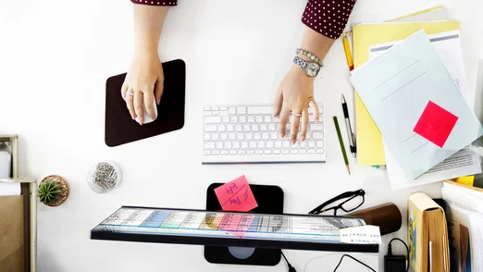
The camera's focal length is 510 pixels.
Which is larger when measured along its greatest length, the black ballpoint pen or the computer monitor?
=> computer monitor
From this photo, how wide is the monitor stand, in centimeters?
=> 19.8
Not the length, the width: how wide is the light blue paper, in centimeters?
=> 19.7
